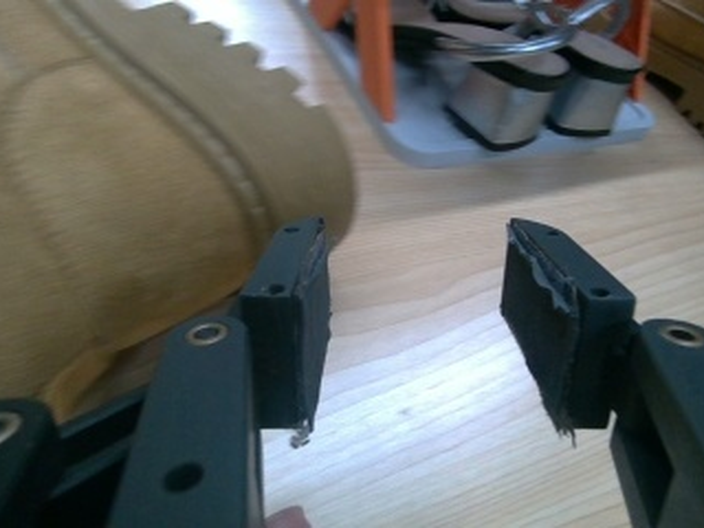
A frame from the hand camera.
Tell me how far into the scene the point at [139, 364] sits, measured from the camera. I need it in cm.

Roughly 18.5 cm.

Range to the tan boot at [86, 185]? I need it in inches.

Roughly 5.2 in.

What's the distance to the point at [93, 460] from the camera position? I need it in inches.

Roughly 2.6 in.

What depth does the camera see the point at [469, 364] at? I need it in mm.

Roughly 210 mm.

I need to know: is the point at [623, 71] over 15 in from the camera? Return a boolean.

False

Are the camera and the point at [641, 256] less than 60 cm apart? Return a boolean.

True

